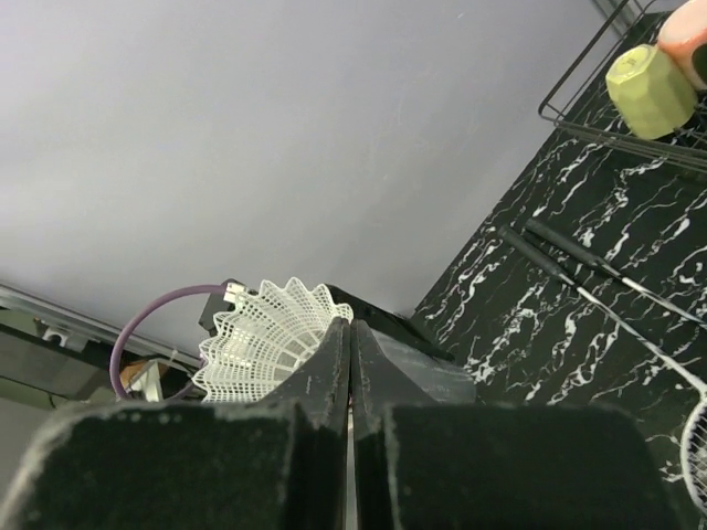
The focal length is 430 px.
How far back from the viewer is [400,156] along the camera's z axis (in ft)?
2.71

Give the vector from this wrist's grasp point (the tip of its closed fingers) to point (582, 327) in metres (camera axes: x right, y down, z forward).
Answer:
(0.317, 0.061, 0.453)

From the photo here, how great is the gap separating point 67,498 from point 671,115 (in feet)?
2.46

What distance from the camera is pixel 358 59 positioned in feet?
2.41

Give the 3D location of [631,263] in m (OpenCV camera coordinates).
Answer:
(0.375, -0.009, 0.587)

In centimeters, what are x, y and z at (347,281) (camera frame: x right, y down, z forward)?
(-2.2, 2.4, 91.4)

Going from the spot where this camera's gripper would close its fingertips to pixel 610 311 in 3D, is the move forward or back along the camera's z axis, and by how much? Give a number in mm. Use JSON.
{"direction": "forward", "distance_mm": 416}

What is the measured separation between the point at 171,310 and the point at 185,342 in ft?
0.25

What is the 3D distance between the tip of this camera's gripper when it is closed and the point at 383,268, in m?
0.78

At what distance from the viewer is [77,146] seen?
2.251 feet

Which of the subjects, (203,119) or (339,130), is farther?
(339,130)

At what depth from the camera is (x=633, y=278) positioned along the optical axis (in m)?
0.57

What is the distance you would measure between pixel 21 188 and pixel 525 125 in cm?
91.1

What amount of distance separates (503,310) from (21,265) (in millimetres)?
834

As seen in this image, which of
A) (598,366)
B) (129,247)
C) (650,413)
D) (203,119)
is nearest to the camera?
(650,413)

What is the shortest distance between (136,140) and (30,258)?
283mm

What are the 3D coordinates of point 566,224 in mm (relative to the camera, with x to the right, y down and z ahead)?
(342, -74, 708)

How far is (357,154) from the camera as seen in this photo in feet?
2.64

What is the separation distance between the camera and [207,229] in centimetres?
79.5

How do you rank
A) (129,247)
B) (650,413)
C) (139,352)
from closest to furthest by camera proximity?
(650,413) → (129,247) → (139,352)

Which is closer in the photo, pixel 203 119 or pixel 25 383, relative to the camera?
pixel 203 119

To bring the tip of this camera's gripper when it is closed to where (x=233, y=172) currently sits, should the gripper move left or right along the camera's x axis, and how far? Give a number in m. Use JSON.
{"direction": "left", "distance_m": 0.218}

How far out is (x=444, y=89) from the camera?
794 millimetres

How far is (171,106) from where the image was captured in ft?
2.28

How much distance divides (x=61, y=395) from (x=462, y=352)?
76.8 centimetres

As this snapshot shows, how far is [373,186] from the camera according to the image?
2.755 feet

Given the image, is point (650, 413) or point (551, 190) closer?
point (650, 413)
